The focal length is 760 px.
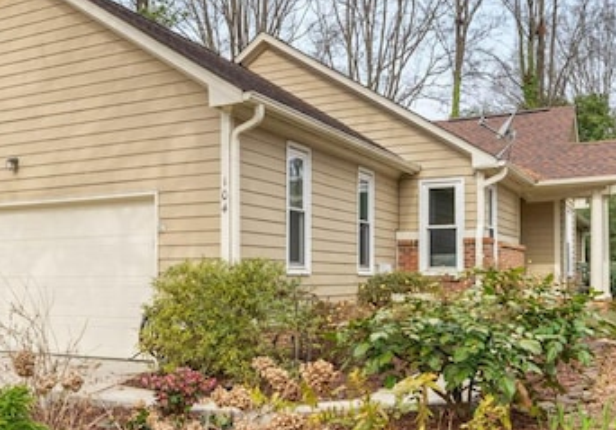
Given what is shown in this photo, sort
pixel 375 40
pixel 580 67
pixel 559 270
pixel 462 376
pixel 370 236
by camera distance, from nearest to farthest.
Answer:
pixel 462 376
pixel 370 236
pixel 559 270
pixel 375 40
pixel 580 67

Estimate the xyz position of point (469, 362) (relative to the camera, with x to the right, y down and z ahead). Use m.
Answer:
(1.08, 0.99, 5.31)

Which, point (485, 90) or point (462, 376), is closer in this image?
point (462, 376)

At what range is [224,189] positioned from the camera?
8.51 metres

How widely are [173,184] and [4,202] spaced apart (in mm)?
2690

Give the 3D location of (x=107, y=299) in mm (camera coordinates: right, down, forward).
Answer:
(-2458, 1028, 9324)

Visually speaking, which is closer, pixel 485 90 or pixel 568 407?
pixel 568 407

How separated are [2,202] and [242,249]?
142 inches

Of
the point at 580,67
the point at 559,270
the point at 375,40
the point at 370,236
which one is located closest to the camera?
the point at 370,236

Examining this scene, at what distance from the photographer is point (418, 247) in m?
13.8

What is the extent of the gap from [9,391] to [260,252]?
465cm

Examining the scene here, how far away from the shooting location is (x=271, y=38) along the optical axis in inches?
611

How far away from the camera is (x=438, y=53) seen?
25715 millimetres

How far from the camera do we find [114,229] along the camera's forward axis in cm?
934

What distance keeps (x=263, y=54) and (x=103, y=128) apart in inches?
277

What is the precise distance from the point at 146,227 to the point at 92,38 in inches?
100

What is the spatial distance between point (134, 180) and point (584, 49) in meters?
24.4

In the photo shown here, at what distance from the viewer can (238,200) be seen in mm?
8587

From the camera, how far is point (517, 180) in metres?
15.2

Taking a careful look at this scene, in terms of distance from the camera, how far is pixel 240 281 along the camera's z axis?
25.2ft

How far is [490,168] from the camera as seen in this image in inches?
526

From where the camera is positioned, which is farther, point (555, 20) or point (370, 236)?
point (555, 20)

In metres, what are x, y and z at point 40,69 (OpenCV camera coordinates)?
(-3.54, -1.93, 9.84)
